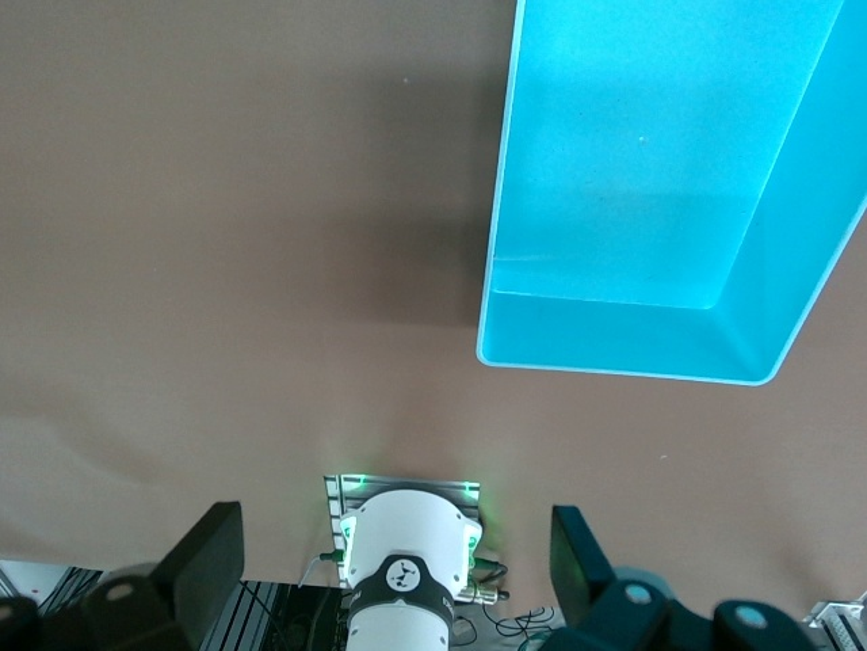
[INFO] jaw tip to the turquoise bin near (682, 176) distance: 38.5 cm
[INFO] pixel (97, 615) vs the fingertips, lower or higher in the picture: lower
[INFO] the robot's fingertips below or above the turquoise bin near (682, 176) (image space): below
